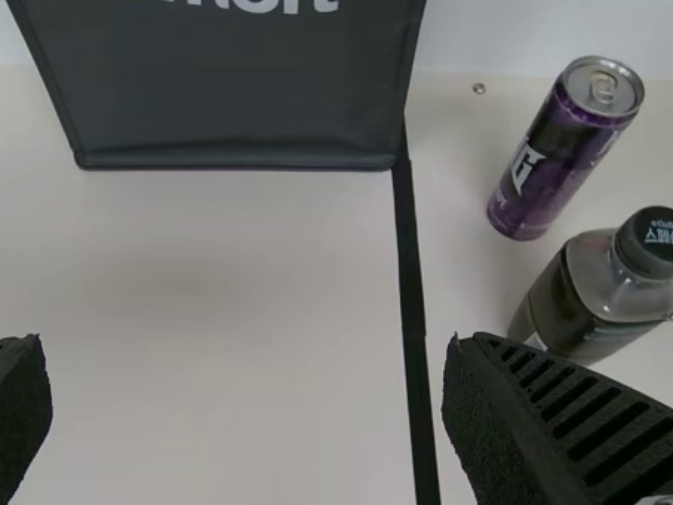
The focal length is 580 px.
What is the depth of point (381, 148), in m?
0.521
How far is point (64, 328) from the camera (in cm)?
46.7
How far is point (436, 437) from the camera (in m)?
0.435
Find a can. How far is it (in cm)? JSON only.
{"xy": [564, 150], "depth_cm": 40.8}
